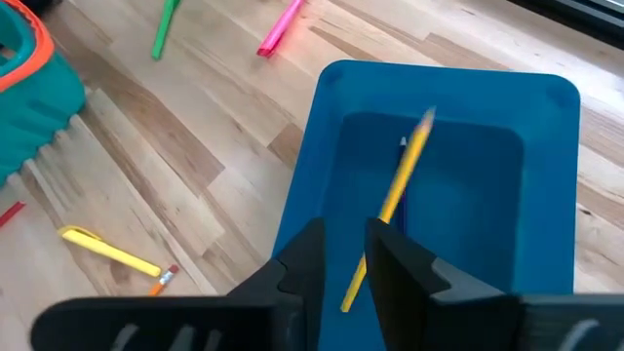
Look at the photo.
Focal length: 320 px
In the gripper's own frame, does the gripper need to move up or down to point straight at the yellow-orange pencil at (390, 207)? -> It's down in the gripper's frame.
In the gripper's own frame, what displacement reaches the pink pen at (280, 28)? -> It's 5.5cm to the left, 8.7cm up and 30.2cm forward in the gripper's frame.
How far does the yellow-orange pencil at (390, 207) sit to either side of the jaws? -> Should be 5.3cm to the right.
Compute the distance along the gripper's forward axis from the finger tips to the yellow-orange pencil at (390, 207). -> The yellow-orange pencil at (390, 207): 15.7cm.
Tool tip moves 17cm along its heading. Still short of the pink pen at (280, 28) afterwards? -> Yes
